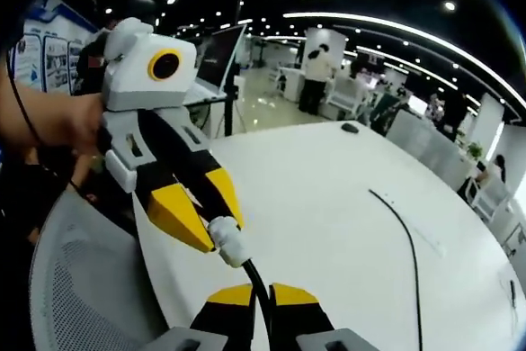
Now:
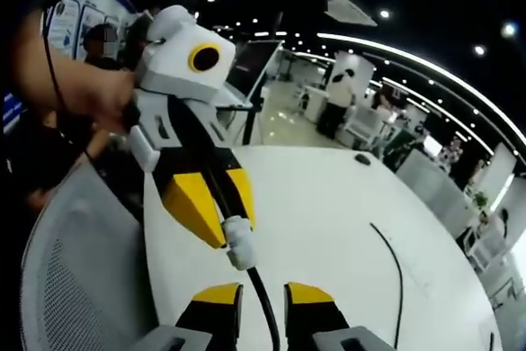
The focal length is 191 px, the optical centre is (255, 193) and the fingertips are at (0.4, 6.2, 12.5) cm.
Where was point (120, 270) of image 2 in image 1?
[123, 286]
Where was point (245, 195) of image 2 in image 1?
[227, 194]
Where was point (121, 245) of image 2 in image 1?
[121, 261]
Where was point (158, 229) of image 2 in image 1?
[153, 239]
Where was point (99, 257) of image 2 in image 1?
[100, 279]
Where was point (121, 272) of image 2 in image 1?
[125, 287]
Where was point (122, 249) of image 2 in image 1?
[122, 265]
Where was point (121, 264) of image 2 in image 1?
[124, 278]
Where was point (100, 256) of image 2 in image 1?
[101, 277]
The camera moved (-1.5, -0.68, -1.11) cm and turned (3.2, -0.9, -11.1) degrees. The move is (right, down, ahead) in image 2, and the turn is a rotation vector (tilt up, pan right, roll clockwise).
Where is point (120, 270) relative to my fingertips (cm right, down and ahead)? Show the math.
Same point in image 1: (123, 286)
Lens distortion: too large to triangulate
Depth by eye ≈ 22.5 cm
Right of the camera ≈ -21.3 cm
Down from the camera ≈ 12.1 cm
Offset = (right, down, depth) − fingertips = (-21.3, 12.1, 22.5) − (0.4, 6.2, 12.5) = (-21.7, 5.9, 10.0) cm
Between the fingers? no
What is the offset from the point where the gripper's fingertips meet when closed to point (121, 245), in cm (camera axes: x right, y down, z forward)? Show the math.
Same point in image 1: (121, 261)
Lens distortion: too large to triangulate
Depth by eye ≈ 25.4 cm
Right of the camera ≈ -22.5 cm
Down from the camera ≈ 8.8 cm
Offset = (right, down, depth) − fingertips = (-22.5, 8.8, 25.4) − (0.4, 6.2, 12.5) = (-22.9, 2.6, 12.9) cm
Between the fingers? no
